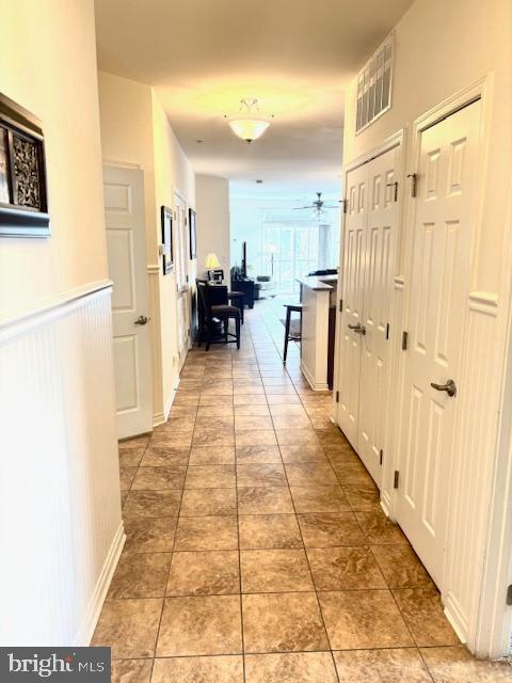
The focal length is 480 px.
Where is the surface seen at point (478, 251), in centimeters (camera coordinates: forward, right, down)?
(169, 78, -32)

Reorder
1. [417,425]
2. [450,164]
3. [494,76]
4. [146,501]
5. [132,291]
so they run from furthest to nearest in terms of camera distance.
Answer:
[132,291], [146,501], [417,425], [450,164], [494,76]

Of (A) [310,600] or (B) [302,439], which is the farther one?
(B) [302,439]

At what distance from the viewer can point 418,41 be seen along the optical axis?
225 cm

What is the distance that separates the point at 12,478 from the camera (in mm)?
1182

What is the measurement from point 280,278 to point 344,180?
429 inches

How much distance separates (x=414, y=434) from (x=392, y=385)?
36 centimetres

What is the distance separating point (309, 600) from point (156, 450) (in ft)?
5.95

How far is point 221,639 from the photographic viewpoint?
5.95 feet

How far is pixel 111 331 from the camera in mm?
2260

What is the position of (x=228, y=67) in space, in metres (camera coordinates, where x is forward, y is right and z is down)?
(3.19, -0.18, -1.81)

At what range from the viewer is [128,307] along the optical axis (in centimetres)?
361

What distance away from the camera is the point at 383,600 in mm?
2021

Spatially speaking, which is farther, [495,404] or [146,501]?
[146,501]

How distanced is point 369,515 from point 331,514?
0.21 metres

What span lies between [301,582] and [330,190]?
9750 millimetres

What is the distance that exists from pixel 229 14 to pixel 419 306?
5.78 feet

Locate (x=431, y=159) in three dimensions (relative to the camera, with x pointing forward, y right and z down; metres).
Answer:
(2.11, 0.77, -0.80)

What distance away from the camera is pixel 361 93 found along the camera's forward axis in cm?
320

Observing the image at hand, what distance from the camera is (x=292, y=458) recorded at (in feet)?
11.2

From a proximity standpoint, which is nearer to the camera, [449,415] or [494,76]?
[494,76]

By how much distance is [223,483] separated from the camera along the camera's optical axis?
3.05 metres

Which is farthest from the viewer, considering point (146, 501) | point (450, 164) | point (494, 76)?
point (146, 501)
